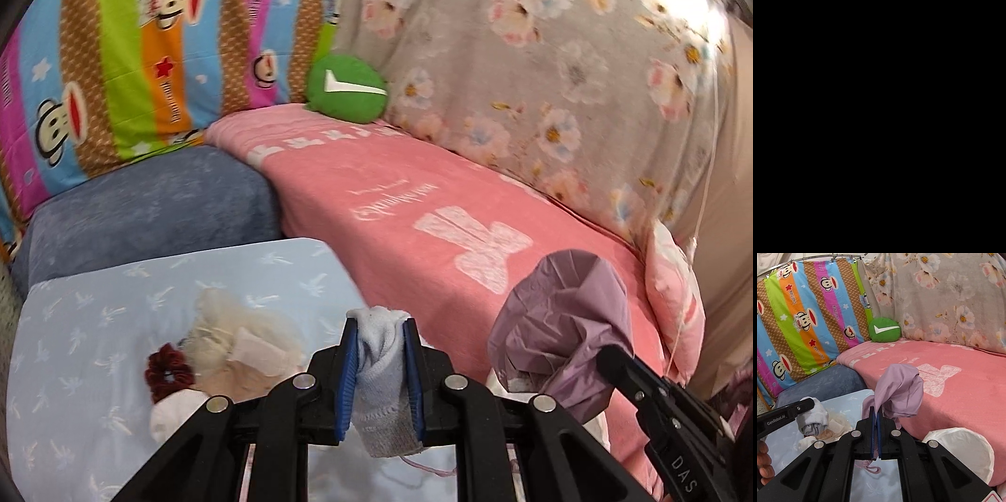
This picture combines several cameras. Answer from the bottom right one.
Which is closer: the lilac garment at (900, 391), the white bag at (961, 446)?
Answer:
the lilac garment
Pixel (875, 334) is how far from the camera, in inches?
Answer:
48.2 inches
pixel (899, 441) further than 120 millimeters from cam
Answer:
no
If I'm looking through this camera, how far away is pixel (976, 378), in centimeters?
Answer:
40.8 centimeters
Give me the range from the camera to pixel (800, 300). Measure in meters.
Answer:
0.658 meters
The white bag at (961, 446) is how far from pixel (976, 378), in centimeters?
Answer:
30.2 centimeters
